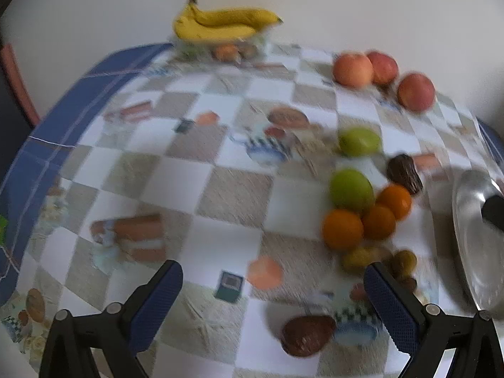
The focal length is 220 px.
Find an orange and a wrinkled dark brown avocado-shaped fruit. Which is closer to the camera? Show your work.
Orange: pixel (343, 230), depth ≈ 16.9 cm
Wrinkled dark brown avocado-shaped fruit: pixel (306, 335), depth ≈ 12.4 cm
Comparison: 12.4 < 16.9
Answer: wrinkled dark brown avocado-shaped fruit
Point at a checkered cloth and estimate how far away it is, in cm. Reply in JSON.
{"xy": [227, 210], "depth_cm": 20.0}
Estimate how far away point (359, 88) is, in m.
0.318
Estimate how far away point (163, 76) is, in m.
0.315
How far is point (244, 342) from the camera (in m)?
0.143
